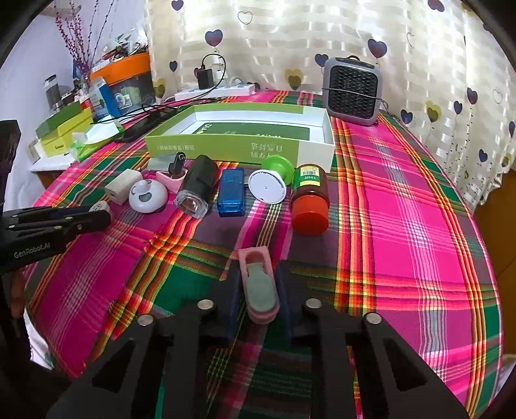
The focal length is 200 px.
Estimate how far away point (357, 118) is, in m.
0.314
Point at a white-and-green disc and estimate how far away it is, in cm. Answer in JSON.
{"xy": [269, 184], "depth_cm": 15.8}
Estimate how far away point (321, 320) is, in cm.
6.5
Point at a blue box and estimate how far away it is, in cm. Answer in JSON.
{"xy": [231, 192], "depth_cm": 16.4}
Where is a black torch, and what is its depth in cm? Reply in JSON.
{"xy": [197, 185], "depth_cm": 15.6}
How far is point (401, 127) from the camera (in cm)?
36.3
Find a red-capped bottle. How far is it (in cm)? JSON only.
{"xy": [309, 198], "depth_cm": 13.6}
